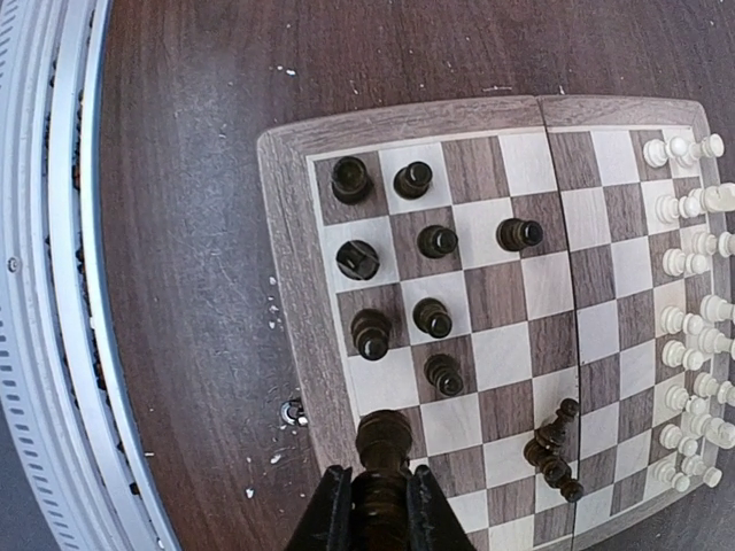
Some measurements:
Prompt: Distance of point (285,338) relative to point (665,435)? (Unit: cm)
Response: approx 25 centimetres

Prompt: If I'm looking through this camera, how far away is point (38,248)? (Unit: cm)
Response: About 19 centimetres from the camera.

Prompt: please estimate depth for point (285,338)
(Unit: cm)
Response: 20 centimetres.

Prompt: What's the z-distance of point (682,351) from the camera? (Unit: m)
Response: Its depth is about 0.18 metres.

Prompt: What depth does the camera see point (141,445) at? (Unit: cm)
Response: Approximately 20 centimetres.

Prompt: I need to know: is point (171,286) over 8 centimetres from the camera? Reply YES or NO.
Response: YES

